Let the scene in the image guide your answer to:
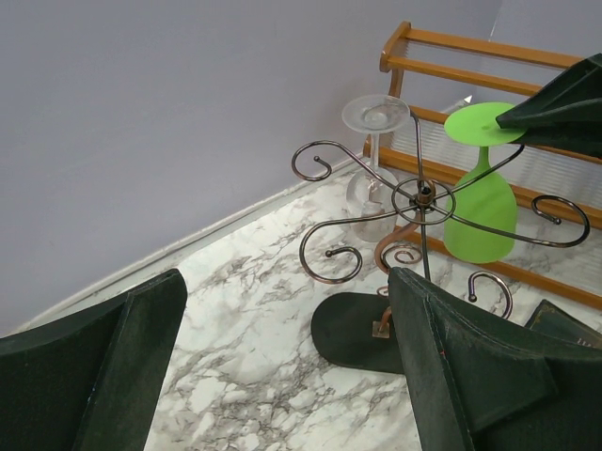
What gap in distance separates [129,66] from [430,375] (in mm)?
513

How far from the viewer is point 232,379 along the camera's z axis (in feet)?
1.837

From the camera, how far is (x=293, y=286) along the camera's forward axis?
25.51 inches

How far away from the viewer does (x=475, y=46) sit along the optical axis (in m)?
0.535

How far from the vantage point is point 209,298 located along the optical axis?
0.645 metres

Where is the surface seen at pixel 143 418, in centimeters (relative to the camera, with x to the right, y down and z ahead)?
(-4.8, 5.6, 10.9)

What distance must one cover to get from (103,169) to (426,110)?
21.65 inches

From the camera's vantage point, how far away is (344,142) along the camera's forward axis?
0.803 m

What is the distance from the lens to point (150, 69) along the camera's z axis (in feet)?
1.588

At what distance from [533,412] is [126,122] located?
567 mm

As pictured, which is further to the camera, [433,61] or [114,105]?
[433,61]

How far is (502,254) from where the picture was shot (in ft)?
1.390

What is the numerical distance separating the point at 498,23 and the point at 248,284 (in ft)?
2.568

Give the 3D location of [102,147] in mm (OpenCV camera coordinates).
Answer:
(-287, -117, 519)

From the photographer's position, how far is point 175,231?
2.309 ft

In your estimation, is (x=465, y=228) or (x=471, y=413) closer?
(x=471, y=413)

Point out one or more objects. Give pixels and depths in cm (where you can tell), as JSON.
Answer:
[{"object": "clear wine glass", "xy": [375, 188]}, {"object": "hub", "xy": [423, 196], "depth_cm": 32.7}]

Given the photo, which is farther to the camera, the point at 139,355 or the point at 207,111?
the point at 207,111
